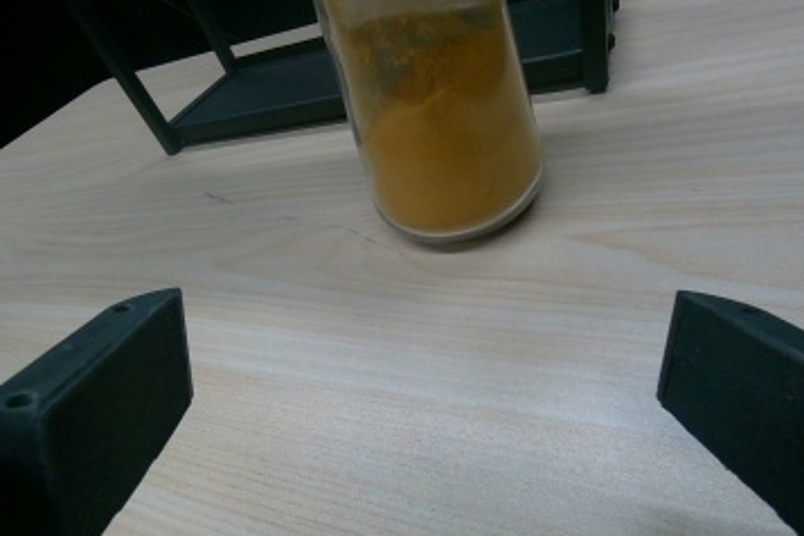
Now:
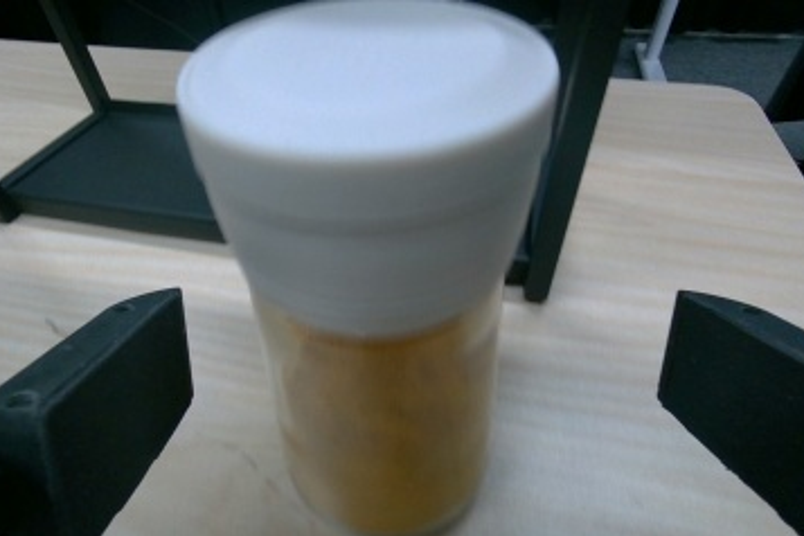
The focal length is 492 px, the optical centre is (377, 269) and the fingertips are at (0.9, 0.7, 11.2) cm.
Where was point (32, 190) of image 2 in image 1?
[191, 122]
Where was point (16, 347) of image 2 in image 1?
[188, 211]
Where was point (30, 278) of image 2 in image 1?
[193, 176]
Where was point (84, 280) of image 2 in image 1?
[229, 168]
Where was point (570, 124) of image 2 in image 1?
out of view
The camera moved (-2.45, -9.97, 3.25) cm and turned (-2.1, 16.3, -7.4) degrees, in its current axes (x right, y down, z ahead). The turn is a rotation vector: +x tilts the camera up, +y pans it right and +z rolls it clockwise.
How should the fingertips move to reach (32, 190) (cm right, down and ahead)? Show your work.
Match in image 1: (191, 122)
Lens distortion: small
Without the rotation = (191, 122) rotated by (2.1, -16.3, 7.4) degrees = (30, 39)
Disparity in y = 39 − 190 = -151 px
Pixels from centre = 39 − 269 = -230 px
Depth = (focal length × move down − pixels from centre × move ahead) ÷ disparity = (492 × (-9.97) − (-230) × 3.25) ÷ (-151) = (-4905.24 − (-747.5)) ÷ (-151) = -4157.74 ÷ (-151) = 27.5 cm
Right of the camera ≈ -19.5 cm
Down from the camera ≈ -4.5 cm
From the fingertips = (right, down, depth) − fingertips = (-19.5, -4.5, 27.5) − (0.9, 0.7, 11.2) = (-20.4, -5.2, 16.3) cm
Between the fingers? no
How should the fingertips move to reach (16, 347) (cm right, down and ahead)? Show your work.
Match in image 1: (188, 211)
Lens distortion: small
Without the rotation = (188, 211) rotated by (2.1, -16.3, 7.4) degrees = (13, 143)
Disparity in y = 143 − 347 = -204 px
Pixels from centre = 143 − 269 = -126 px
Depth = (focal length × move down − pixels from centre × move ahead) ÷ disparity = (492 × (-9.97) − (-126) × 3.25) ÷ (-204) = (-4905.24 − (-409.5)) ÷ (-204) = -4495.74 ÷ (-204) = 22.0 cm
Right of the camera ≈ -16.3 cm
Down from the camera ≈ 3.6 cm
From the fingertips = (right, down, depth) − fingertips = (-16.3, 3.6, 22.0) − (0.9, 0.7, 11.2) = (-17.2, 2.9, 10.8) cm
Between the fingers? no
